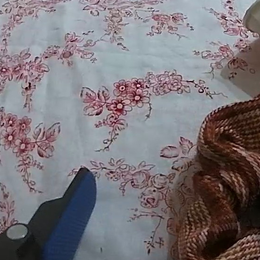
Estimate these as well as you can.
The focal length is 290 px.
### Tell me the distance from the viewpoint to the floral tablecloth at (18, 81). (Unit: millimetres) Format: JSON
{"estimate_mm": 168}

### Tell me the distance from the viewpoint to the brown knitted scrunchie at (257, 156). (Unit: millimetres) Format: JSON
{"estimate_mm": 99}

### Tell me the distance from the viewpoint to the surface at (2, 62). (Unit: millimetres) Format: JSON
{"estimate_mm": 179}

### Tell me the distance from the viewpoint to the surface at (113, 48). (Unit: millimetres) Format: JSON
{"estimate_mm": 179}

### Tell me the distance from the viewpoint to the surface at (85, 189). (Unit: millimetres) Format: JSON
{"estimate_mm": 109}

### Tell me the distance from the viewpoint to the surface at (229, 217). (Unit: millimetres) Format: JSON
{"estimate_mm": 91}

